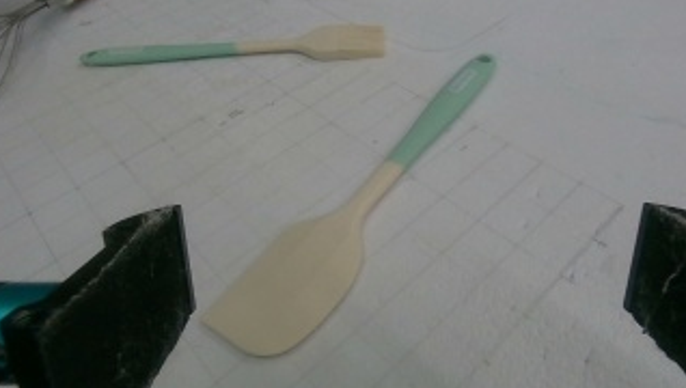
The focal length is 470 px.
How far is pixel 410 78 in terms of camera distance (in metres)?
0.27

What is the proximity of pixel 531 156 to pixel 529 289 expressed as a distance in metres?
0.07

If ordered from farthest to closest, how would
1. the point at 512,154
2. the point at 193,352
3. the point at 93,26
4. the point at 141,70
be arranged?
the point at 93,26
the point at 141,70
the point at 512,154
the point at 193,352

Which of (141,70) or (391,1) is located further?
(391,1)

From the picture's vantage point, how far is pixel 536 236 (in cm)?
18.9

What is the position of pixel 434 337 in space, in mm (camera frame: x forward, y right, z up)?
(164, 33, -51)

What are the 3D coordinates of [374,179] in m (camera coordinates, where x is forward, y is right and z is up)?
(0.217, 0.015, 0.006)

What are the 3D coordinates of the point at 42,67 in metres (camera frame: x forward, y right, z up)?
(0.326, -0.205, 0.086)

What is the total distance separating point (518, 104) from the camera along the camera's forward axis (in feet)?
0.81

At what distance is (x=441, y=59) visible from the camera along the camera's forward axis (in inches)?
11.11

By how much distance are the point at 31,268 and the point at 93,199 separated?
0.04 m

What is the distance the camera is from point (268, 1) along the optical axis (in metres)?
0.36

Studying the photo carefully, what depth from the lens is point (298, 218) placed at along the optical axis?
208 millimetres

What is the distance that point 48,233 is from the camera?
219 mm

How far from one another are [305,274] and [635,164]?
0.16m

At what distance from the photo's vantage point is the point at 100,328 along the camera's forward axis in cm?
6.4

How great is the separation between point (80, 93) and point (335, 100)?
164mm

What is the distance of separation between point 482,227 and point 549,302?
4.1 cm

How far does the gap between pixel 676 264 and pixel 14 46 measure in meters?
0.42

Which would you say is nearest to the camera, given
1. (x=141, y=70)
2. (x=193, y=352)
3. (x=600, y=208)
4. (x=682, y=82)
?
(x=193, y=352)

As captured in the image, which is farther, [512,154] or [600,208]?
[512,154]

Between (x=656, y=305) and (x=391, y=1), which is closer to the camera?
(x=656, y=305)

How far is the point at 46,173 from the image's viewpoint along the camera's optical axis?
9.81 inches
